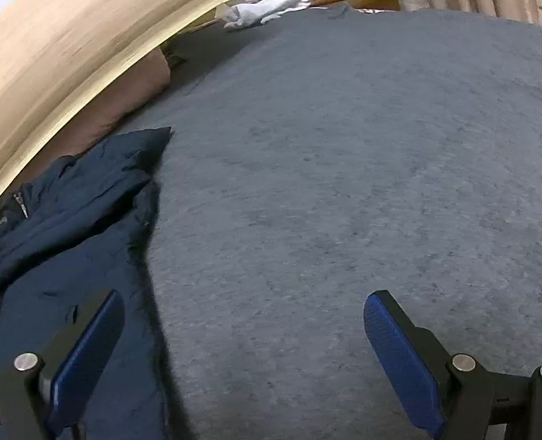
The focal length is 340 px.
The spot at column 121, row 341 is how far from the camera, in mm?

190

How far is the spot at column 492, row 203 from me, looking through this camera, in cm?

17.1

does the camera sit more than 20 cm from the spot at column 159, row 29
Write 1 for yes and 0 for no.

1

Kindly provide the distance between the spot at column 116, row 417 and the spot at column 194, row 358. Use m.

0.058

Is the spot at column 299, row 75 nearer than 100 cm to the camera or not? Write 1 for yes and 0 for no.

1

